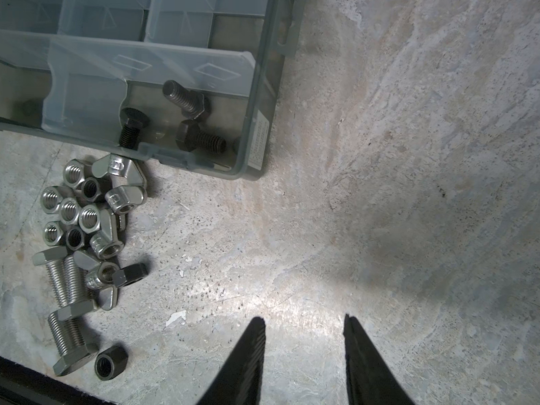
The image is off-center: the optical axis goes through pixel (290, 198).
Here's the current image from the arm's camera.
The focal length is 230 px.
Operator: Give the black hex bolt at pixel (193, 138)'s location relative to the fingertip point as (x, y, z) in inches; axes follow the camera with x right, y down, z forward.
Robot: (-3.3, -3.7, 3.3)
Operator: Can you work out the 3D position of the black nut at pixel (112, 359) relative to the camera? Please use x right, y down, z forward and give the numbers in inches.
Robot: (-6.2, 4.9, 7.5)
